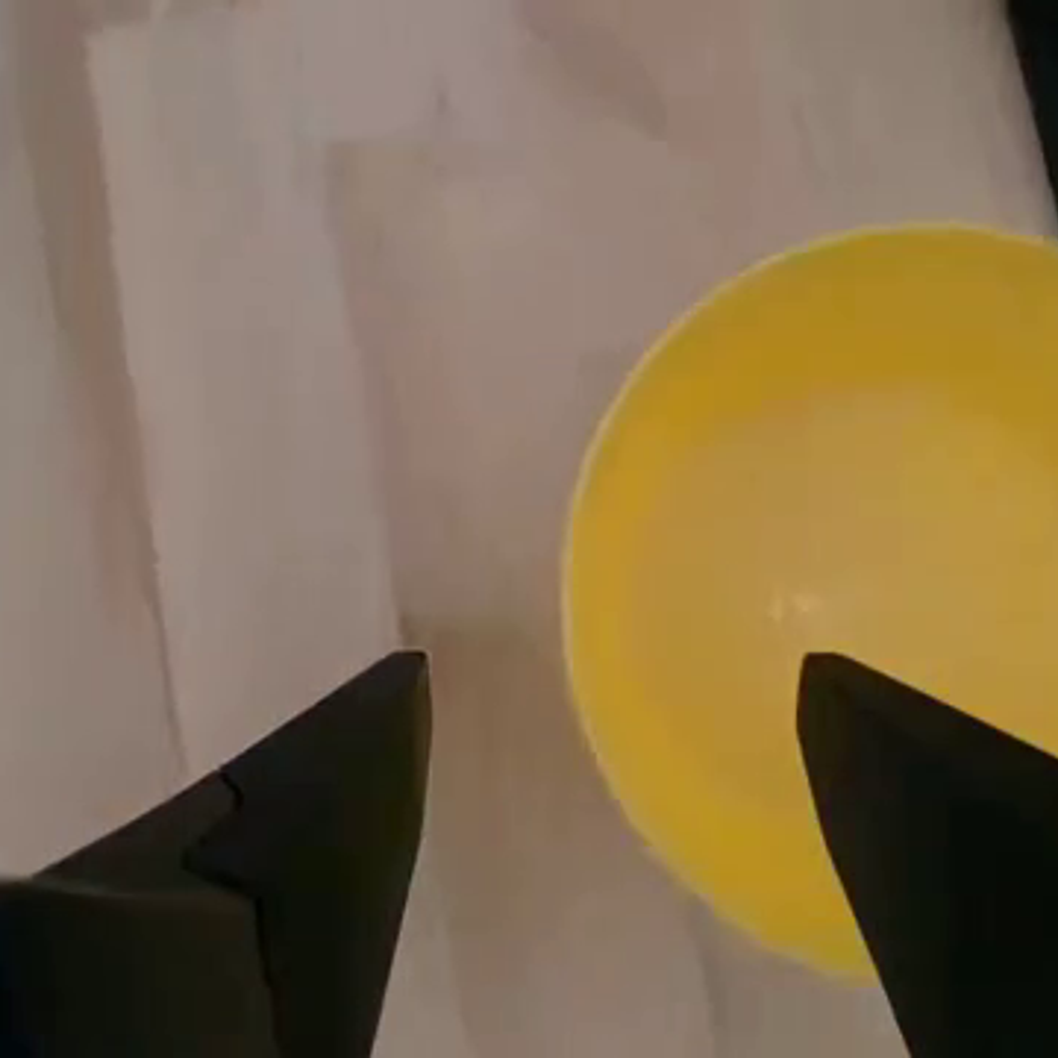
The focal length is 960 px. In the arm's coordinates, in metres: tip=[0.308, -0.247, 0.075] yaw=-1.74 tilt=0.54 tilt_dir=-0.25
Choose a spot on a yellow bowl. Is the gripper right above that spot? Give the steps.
Yellow bowl: pixel (947, 471)
Going straight down, the gripper lands at: (566, 711)
Offset right in the picture: about 0.077 m
Offset up in the picture: about 0.048 m
Picture right, in the arm's axes = (cos(yaw), sin(yaw)) = (cos(-1.74), sin(-1.74)) = (-0.168, -0.986)
Picture up, in the arm's axes = (-sin(yaw), cos(yaw)) = (0.986, -0.168)
Move = offset right * picture right + offset up * picture up = 0.077 * (-0.168, -0.986) + 0.048 * (0.986, -0.168) = (0.034, -0.084) m
Goal = tip + move = (0.308, -0.247) + (0.034, -0.084) = (0.342, -0.331) m
Distance to move = sqrt(0.034^2 + (-0.084)^2) = 0.091 m
Lined up (within 0.02 m)? 0.091 >= 0.02, so no
